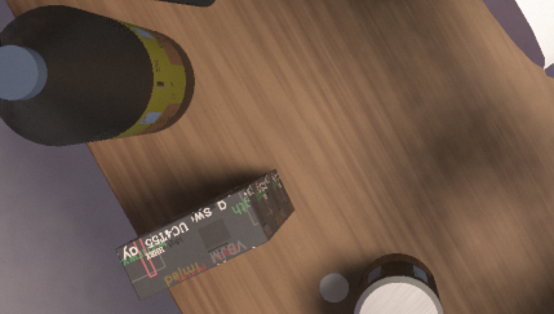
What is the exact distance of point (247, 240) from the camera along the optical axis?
69.1 centimetres

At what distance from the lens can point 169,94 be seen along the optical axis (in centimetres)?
79.5

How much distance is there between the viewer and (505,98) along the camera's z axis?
86.2 cm

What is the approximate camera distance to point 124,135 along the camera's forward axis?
29.87 inches

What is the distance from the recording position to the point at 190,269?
696 millimetres

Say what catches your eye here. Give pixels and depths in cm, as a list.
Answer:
- box [205,235]: 69.3 cm
- can [398,310]: 75.9 cm

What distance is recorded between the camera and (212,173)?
0.892 m
